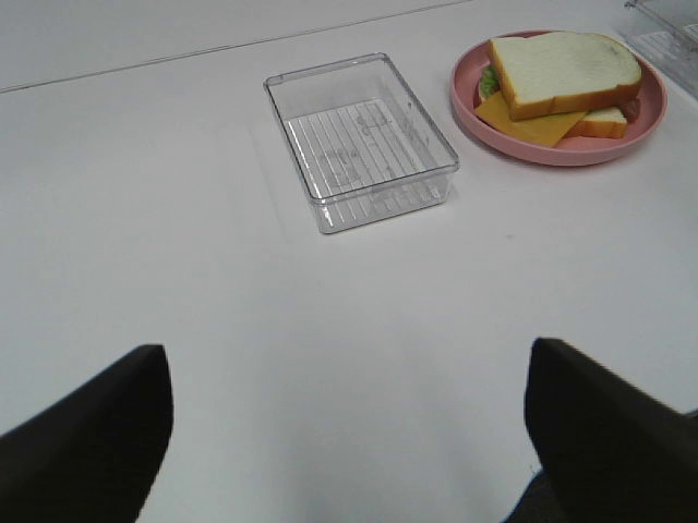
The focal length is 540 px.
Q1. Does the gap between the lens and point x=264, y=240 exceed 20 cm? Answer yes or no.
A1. yes

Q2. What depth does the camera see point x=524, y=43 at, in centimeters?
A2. 56 cm

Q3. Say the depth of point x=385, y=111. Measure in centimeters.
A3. 58 cm

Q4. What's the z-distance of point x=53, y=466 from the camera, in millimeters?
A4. 75 mm

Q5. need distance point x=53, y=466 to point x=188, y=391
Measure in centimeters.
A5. 32 cm

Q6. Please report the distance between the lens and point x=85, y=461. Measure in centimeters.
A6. 8 cm

